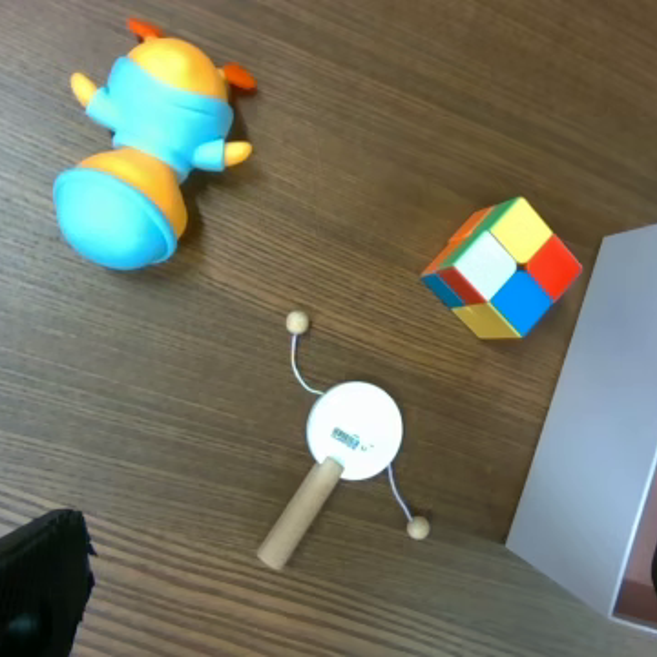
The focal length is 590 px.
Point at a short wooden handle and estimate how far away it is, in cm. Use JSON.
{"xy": [311, 495], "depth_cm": 29.2}
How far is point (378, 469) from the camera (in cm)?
30.6
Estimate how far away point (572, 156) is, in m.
0.349
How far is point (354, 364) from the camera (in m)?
0.313
